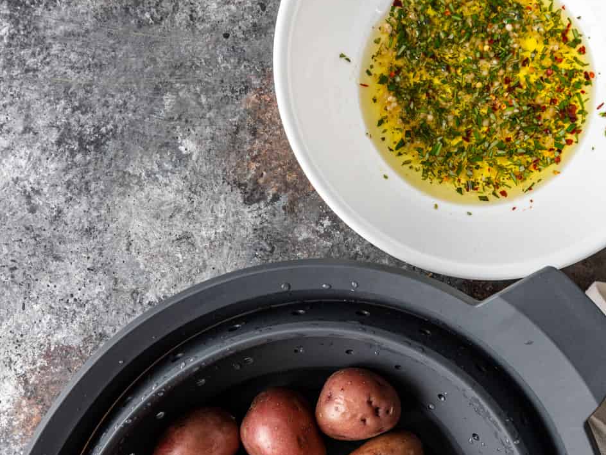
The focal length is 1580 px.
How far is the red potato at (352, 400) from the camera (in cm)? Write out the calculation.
Edge pixels: (315, 406), (400, 405)
Actual span ≈ 4.0 cm
Span in the image = sqrt((400 - 315)^2 + (406 - 405)^2) = 85 px
Depth = focal length * actual span / span in the image = 1580 * 4.0 / 85 = 74.4 cm
